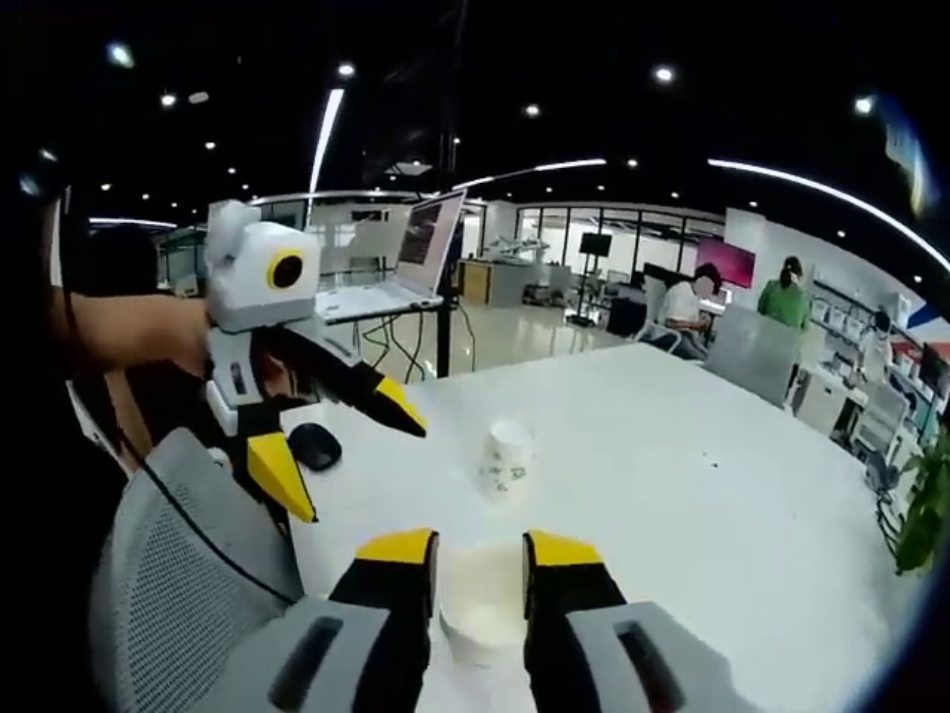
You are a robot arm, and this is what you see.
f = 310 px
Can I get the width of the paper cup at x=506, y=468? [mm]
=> 56 mm
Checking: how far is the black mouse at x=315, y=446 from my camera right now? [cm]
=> 39 cm
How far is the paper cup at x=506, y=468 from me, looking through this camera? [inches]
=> 13 in
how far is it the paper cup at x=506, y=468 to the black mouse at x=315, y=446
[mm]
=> 266 mm
